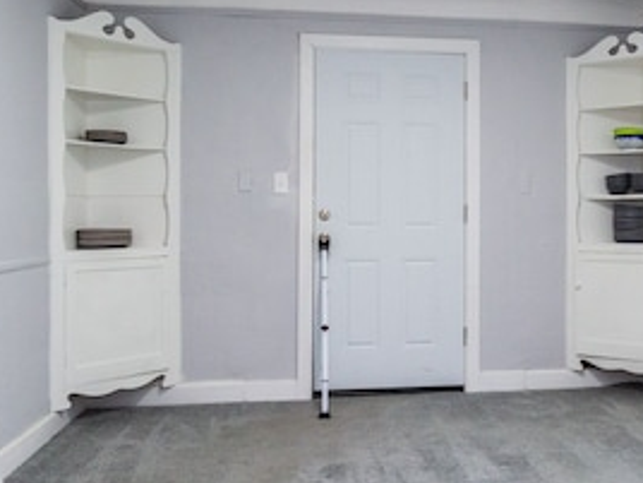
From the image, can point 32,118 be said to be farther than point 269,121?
No

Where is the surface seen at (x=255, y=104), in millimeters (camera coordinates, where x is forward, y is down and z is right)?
(4334, -768, -347)

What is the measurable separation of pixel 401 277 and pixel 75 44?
6.90 feet

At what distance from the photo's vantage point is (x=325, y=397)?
3995 mm

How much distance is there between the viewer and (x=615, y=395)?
13.5 feet

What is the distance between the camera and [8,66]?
3.37 m

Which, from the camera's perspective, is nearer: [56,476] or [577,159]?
[56,476]

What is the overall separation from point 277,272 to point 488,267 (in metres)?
1.22

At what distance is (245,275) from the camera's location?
4367 millimetres

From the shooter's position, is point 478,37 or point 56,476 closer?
point 56,476

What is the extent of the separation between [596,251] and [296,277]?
1.73 metres

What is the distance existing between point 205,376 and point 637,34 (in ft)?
10.0

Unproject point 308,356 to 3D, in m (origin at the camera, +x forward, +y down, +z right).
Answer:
(4.36, 0.65, -0.05)

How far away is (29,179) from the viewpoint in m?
3.60

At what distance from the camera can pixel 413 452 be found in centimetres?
332

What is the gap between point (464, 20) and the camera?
4273mm

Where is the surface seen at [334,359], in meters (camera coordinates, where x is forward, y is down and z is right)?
(4.36, 0.67, 0.09)

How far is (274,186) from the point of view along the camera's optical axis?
434cm

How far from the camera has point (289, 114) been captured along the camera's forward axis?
14.2 ft

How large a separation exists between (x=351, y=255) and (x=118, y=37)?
1664 millimetres

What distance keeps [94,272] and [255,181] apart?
96cm
